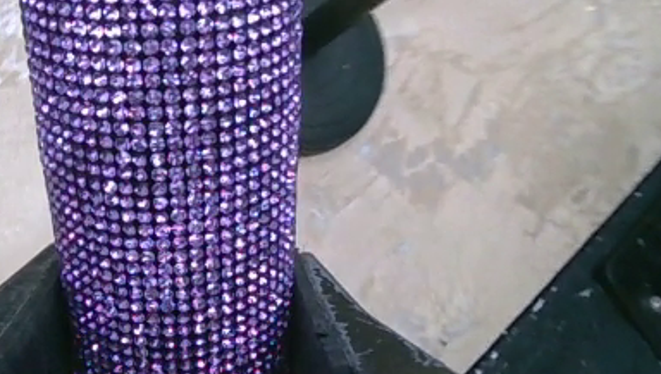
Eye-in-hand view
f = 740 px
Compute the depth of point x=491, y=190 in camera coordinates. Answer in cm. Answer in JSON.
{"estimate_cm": 43.9}
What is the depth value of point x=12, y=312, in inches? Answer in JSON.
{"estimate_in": 4.0}
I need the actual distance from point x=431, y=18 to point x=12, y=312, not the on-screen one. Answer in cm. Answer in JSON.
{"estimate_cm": 37.7}
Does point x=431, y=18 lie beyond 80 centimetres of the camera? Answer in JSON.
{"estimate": false}
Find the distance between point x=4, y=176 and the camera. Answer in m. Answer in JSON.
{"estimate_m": 0.304}
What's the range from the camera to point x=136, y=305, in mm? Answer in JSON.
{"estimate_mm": 109}
